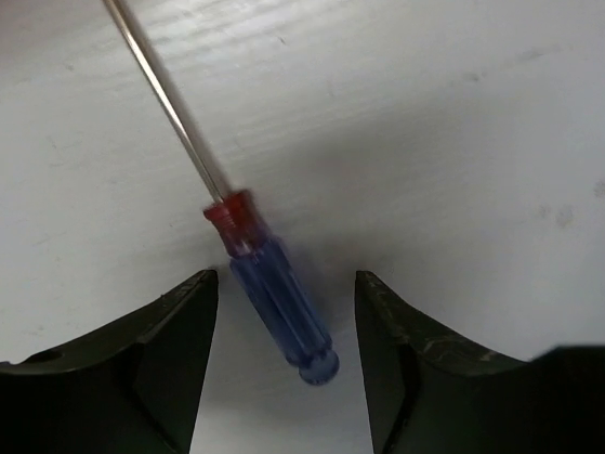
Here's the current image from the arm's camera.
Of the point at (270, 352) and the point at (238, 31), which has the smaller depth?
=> point at (238, 31)
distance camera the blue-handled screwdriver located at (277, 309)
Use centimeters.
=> 14.4
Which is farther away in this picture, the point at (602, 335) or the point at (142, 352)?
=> point at (602, 335)
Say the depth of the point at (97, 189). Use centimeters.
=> 14.0
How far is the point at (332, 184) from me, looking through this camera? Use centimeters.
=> 14.2
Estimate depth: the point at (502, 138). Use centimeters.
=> 13.8
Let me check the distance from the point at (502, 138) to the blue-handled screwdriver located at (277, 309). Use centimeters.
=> 9.3
